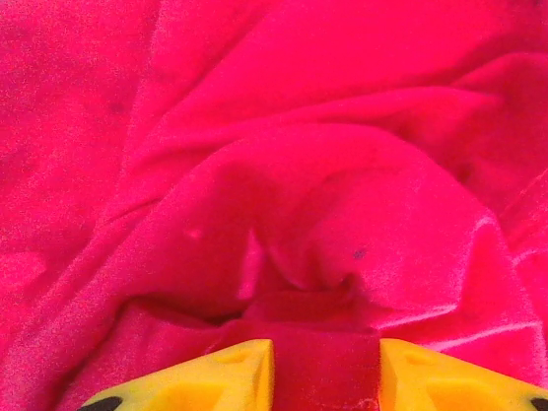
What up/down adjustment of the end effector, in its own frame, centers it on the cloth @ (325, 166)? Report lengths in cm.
up: 3.9 centimeters

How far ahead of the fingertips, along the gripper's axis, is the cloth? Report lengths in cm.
3.1 centimeters

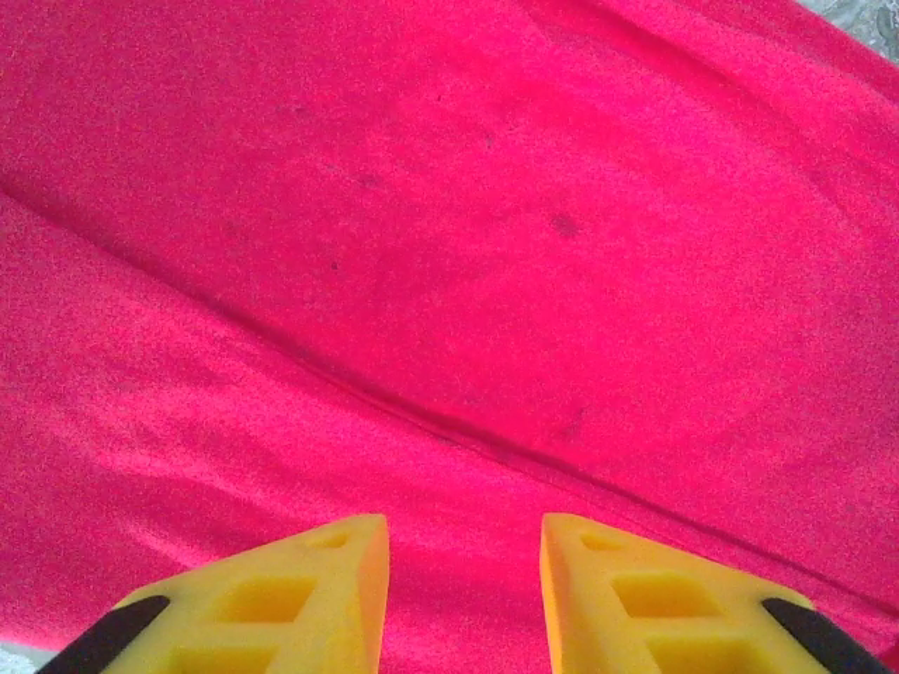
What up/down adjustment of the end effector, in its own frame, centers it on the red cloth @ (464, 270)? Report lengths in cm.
up: 0.8 centimeters

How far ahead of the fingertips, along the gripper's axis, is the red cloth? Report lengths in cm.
12.1 centimeters

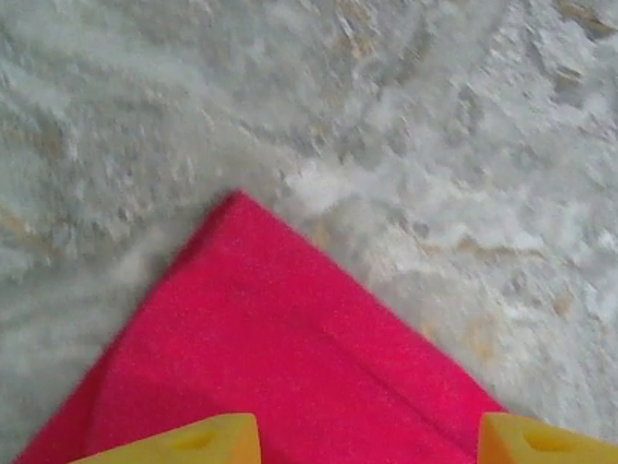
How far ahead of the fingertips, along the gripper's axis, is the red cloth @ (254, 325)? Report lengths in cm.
6.1 centimeters

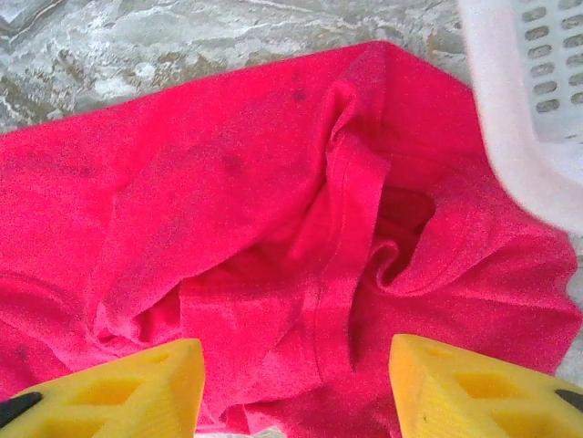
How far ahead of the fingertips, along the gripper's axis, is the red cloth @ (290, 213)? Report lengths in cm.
12.5 centimeters

